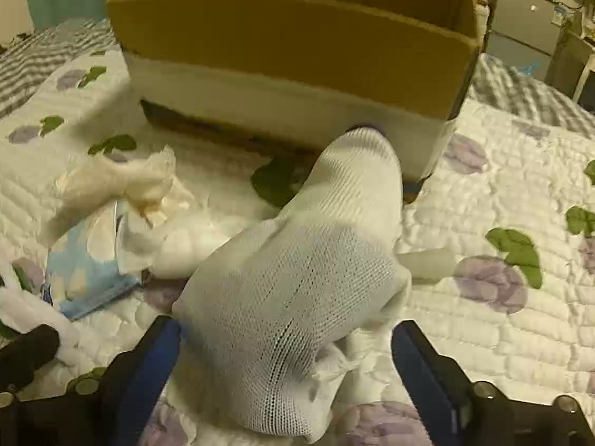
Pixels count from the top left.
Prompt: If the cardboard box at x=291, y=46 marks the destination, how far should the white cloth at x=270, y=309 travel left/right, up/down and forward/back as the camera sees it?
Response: Right by 1 centimetre, up by 11 centimetres, forward by 4 centimetres

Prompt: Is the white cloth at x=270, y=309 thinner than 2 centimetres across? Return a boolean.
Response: False

